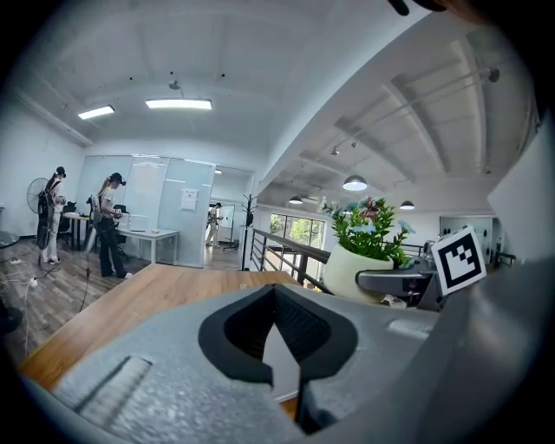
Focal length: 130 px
Operator: Which sits further from the lens, point 317,143 or point 391,180?
Robot: Point 391,180.
Operator: Of point 238,222 and point 169,183, which has the smaller depth?
Robot: Point 169,183.
Operator: What's farther from the viewpoint: point 363,243 or point 165,145?
Robot: Point 165,145.
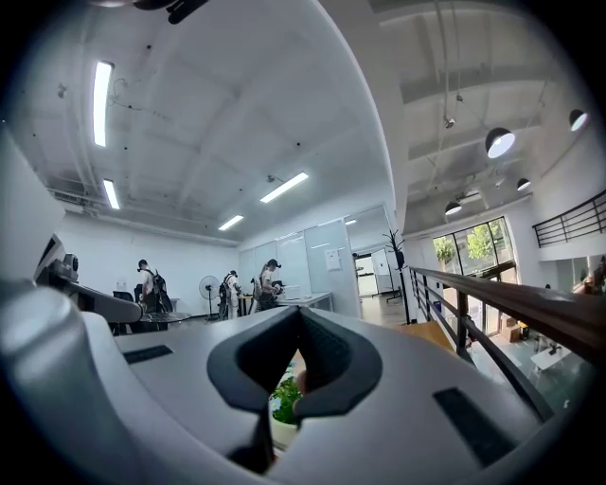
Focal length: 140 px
Operator: Which sits further from the lens, point 198,292 or point 314,179?
Robot: Point 198,292.
Operator: Of point 301,156 and point 170,271, which has the smaller depth?
Robot: Point 301,156.
Operator: What's farther from the viewpoint: point 408,276 or point 326,162?
Robot: Point 326,162.
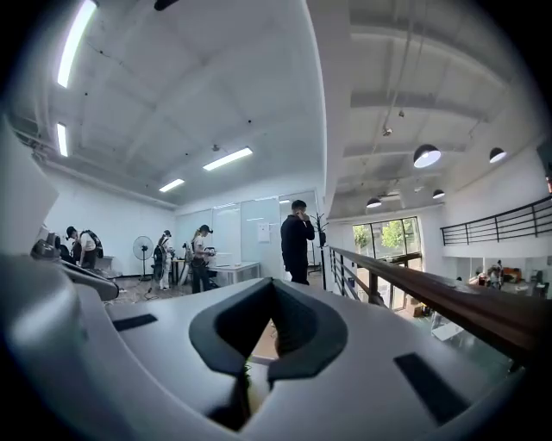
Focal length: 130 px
Operator: Which sits further from the lens, point 379,191 or point 254,248?
Robot: Point 379,191.
Operator: Of point 238,206 and point 305,189, which has the smaller depth?
Robot: Point 305,189.
